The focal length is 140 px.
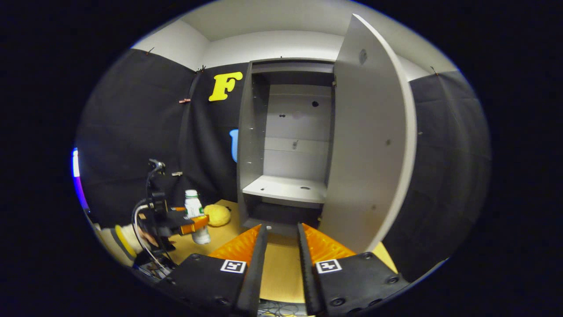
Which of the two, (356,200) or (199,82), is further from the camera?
(199,82)

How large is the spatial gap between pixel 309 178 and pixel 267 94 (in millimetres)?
580

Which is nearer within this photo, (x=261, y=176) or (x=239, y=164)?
(x=239, y=164)

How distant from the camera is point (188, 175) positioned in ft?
3.15

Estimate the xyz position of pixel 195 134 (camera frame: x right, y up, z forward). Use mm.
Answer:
(-688, 247, 954)

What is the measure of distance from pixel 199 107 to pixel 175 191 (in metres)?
0.79

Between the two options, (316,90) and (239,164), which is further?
(316,90)

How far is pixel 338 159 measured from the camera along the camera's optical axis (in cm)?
36.2

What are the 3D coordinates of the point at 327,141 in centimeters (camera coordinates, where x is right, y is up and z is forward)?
(24.1, 12.5, 71.2)

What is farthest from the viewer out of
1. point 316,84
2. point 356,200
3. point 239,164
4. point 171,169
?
point 171,169

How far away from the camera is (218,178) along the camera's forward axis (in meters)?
1.01

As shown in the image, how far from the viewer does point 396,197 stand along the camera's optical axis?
10.4 cm

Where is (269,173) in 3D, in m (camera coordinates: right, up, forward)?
(-0.073, -0.072, 0.798)

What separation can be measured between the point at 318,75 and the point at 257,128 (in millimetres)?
389

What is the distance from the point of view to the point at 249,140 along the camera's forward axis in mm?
573

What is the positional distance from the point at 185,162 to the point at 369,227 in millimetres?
1194

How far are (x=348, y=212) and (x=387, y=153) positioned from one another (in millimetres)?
156

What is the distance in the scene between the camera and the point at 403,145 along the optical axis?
0.10m

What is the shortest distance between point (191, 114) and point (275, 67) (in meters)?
0.86

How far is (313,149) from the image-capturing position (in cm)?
73.3

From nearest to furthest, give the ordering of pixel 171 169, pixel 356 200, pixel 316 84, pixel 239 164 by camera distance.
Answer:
pixel 356 200, pixel 239 164, pixel 316 84, pixel 171 169

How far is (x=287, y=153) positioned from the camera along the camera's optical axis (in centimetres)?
76.0

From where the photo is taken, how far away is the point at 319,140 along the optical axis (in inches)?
28.31
